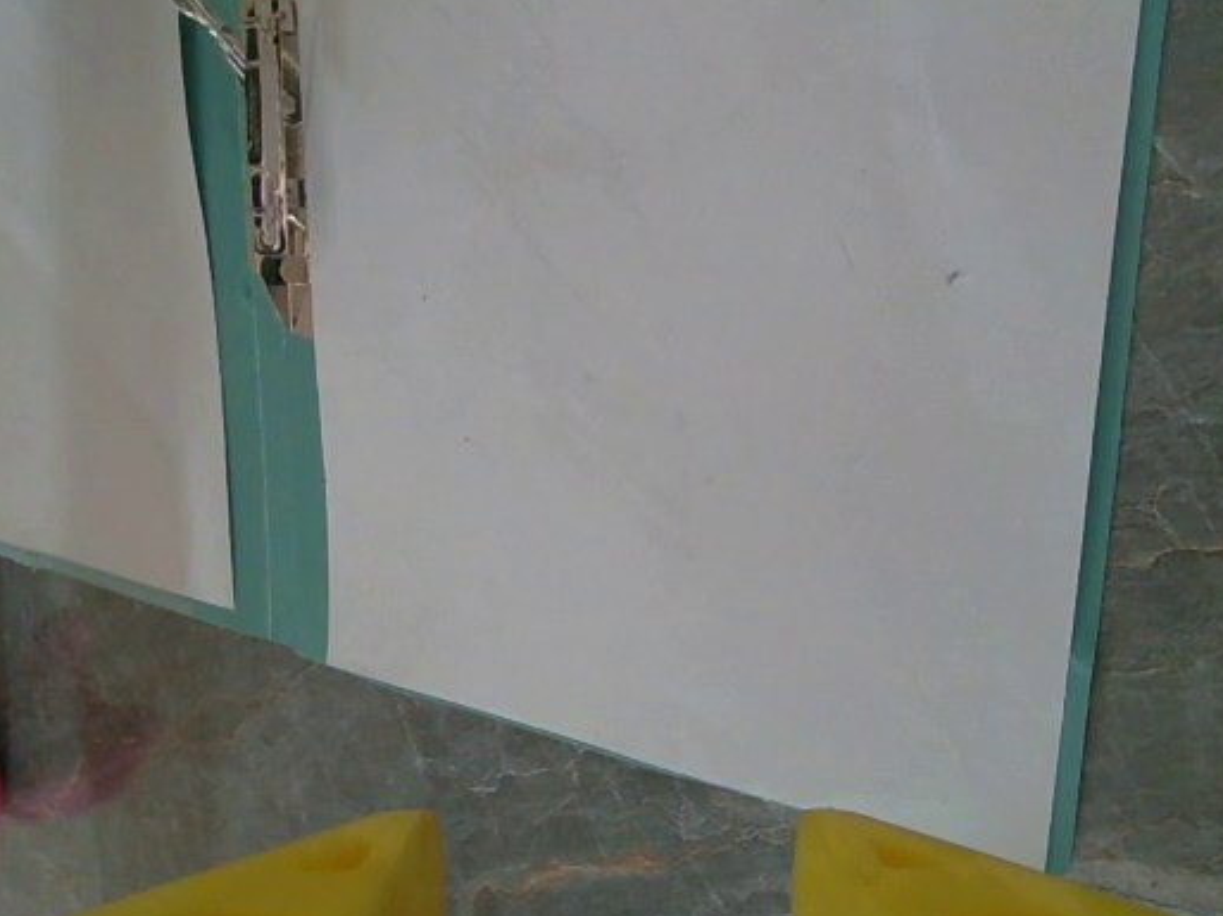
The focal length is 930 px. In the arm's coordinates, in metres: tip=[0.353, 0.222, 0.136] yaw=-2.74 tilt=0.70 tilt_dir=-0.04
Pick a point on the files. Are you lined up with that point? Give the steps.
Files: at (703, 346)
Going straight down, the gripper lands at: (970, 601)
Gap right in the picture ≈ -0.060 m
Gap up in the picture ≈ 0.050 m
Picture right, in the arm's axes = (cos(yaw), sin(yaw)) = (cos(-2.74), sin(-2.74)) = (-0.920, -0.391)
Picture up, in the arm's axes = (-sin(yaw), cos(yaw)) = (0.391, -0.920)
Move = gap right × picture right + gap up × picture up = -0.060 × (-0.920, -0.391) + 0.050 × (0.391, -0.920) = (0.075, -0.023) m
New position = tip + move = (0.353, 0.222) + (0.075, -0.023) = (0.428, 0.199) m
Distance to move = √(0.075² + (-0.023)²) = 0.078 m
Lined up (within 0.02 m)? 0.078 ≥ 0.02, so no
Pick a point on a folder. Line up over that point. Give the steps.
Folder: at (255, 453)
Going straight down, the gripper lands at: (970, 601)
Gap right in the picture ≈ -0.233 m
Gap up in the picture ≈ 0.013 m
Picture right, in the arm's axes = (cos(yaw), sin(yaw)) = (cos(-2.74), sin(-2.74)) = (-0.920, -0.391)
Picture up, in the arm's axes = (-sin(yaw), cos(yaw)) = (0.391, -0.920)
Move = gap right × picture right + gap up × picture up = -0.233 × (-0.920, -0.391) + 0.013 × (0.391, -0.920) = (0.219, 0.079) m
New position = tip + move = (0.353, 0.222) + (0.219, 0.079) = (0.572, 0.301) m
Distance to move = √(0.219² + 0.079²) = 0.233 m
Lined up before moving (within 0.02 m)? 0.233 ≥ 0.02, so no
